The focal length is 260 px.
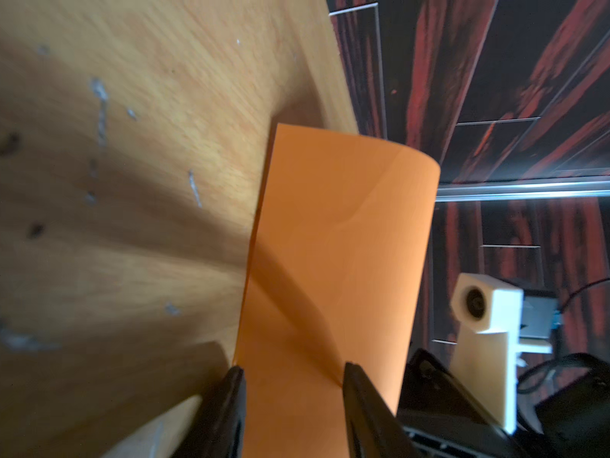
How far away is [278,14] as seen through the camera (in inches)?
5.28

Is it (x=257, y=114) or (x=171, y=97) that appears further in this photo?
(x=257, y=114)

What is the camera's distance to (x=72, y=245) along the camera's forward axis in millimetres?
47

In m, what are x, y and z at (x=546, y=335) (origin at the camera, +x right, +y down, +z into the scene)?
(0.137, 0.057, 0.153)

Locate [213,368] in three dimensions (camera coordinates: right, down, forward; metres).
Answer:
(-0.032, 0.045, 0.086)

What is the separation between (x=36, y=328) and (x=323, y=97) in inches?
8.75

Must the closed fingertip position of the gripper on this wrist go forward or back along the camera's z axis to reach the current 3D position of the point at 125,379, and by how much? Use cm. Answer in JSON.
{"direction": "back", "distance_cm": 3.7}

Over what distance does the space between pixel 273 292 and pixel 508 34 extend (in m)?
0.37

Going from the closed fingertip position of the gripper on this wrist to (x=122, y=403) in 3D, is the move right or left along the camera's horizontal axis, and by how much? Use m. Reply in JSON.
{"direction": "left", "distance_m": 0.037}

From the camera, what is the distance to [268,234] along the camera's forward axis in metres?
0.11

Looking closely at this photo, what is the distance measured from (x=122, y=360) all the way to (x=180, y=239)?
3.1 centimetres

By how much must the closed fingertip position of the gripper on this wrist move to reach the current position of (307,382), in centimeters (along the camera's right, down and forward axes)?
(0.6, 0.3, 0.2)

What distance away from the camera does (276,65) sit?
0.433 feet

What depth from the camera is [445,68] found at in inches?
13.36

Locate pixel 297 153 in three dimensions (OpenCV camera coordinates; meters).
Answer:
(-0.003, -0.032, 0.116)

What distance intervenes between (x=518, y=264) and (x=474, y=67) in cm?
49.5

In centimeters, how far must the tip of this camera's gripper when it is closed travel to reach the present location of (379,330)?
3.7

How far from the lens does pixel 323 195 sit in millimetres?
109

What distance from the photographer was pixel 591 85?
349mm

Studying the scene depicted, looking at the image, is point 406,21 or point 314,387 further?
point 406,21

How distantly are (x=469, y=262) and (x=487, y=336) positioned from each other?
57.0 centimetres

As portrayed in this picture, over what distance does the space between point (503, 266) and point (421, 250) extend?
68.3 centimetres

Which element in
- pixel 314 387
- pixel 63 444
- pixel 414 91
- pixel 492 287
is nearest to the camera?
pixel 63 444

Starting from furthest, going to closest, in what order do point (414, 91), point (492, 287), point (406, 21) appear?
point (414, 91) > point (406, 21) > point (492, 287)

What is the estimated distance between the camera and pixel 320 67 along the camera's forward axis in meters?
0.21

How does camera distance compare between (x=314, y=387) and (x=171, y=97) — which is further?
(x=314, y=387)

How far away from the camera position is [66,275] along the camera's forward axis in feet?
0.15
